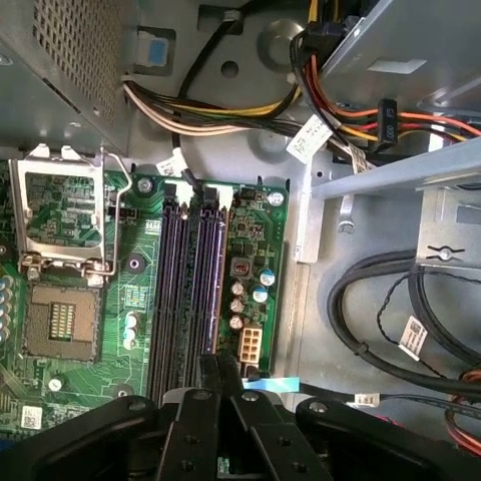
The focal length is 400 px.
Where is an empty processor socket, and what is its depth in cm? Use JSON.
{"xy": [60, 322], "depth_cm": 22.1}
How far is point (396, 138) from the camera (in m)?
0.188
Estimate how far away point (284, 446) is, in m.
0.083
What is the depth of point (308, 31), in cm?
15.4
